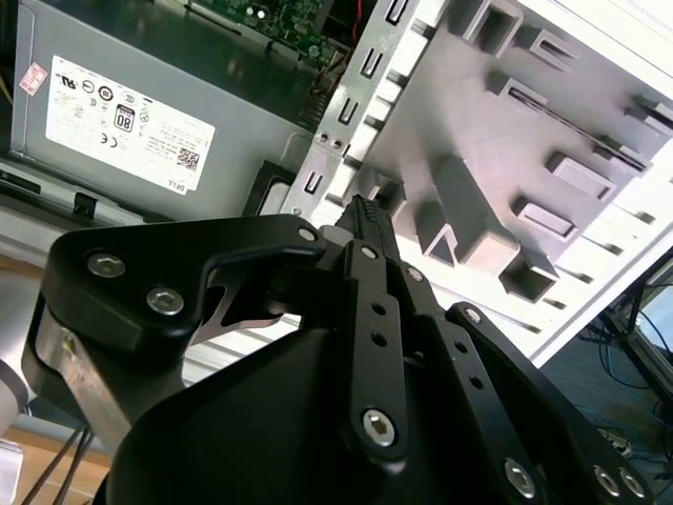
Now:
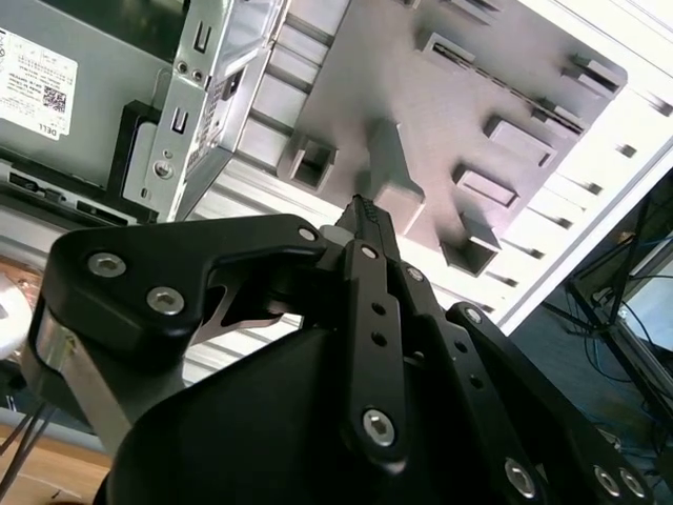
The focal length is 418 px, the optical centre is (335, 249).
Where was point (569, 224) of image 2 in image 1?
[620, 251]
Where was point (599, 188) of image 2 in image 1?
[652, 218]
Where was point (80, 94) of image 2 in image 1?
[213, 154]
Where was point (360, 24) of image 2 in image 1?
[435, 67]
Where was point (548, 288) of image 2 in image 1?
[595, 311]
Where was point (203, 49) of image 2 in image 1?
[347, 122]
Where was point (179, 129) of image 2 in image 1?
[310, 190]
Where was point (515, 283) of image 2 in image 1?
[563, 306]
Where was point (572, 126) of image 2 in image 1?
[635, 164]
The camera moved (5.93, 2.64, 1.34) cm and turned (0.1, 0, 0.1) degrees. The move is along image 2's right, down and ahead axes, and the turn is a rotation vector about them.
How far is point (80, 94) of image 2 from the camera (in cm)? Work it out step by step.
In image 1: (213, 154)
Lens distortion: small
Corrected for the turn = (213, 154) rotated by (-0.1, 0, -0.1) degrees = (213, 155)
Shift in x = 213 − 80 = 133 px
Pixels from centre = 213 − 335 = -122 px
Depth = (focal length × move right − pixels from centre × move ahead) / shift = (418 × 5.93 − (-122) × 1.34) / 133 = (2478.74 − (-163.48)) / 133 = 2642.22 / 133 = 19.9 cm
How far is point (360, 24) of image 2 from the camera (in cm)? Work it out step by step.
In image 1: (435, 67)
Lens distortion: small
Corrected for the turn = (435, 67) rotated by (-0.1, 0, -0.1) degrees = (435, 68)
Shift in x = 435 − 360 = 75 px
Pixels from centre = 435 − 335 = 100 px
Depth = (focal length × move right − pixels from centre × move ahead) / shift = (418 × 5.93 − 100 × 1.34) / 75 = (2478.74 − 134) / 75 = 2344.74 / 75 = 31.3 cm
